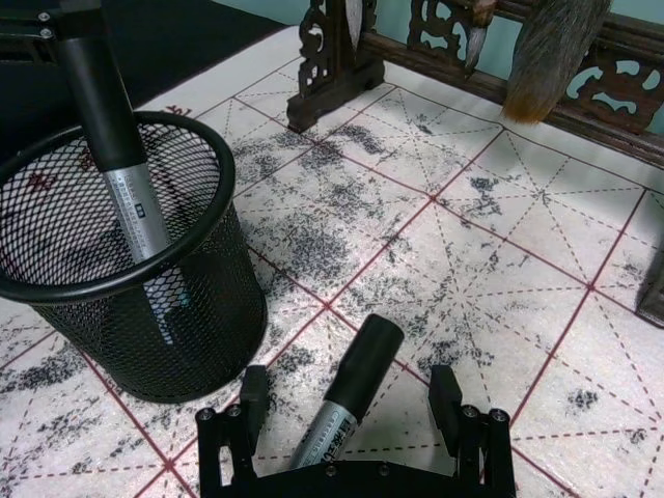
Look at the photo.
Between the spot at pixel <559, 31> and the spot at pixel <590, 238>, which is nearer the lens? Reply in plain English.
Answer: Of the spot at pixel <590, 238> and the spot at pixel <559, 31>, nearest the camera position is the spot at pixel <559, 31>.
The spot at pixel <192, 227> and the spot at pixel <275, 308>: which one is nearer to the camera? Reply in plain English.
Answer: Of the two, the spot at pixel <192, 227> and the spot at pixel <275, 308>, the one nearest the camera is the spot at pixel <192, 227>.
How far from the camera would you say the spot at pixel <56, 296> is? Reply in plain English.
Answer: Along the camera's viewing axis, the spot at pixel <56, 296> is 0.111 metres out.
